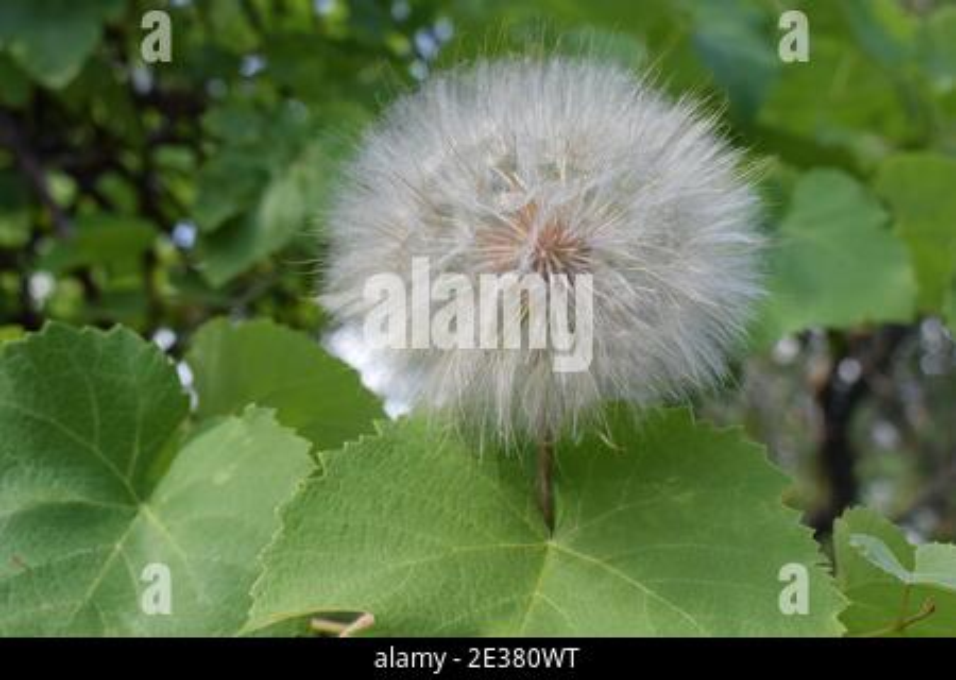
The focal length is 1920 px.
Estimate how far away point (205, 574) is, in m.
0.386
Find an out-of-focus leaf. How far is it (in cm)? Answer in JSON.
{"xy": [835, 260], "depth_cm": 57.1}
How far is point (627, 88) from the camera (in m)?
0.382
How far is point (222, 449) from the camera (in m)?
0.406
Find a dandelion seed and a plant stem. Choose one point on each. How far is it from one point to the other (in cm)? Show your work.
Dandelion seed: pixel (551, 222), depth ≈ 36.0 cm
Plant stem: pixel (547, 481), depth ≈ 37.7 cm
Gap in the image plane ≈ 5.0 cm
Depth gap = 37.7 − 36.0 = 1.7 cm
Distance = √(gap in the image plane² + depth gap²) = √(5.0² + 1.7²) = 5.3 cm
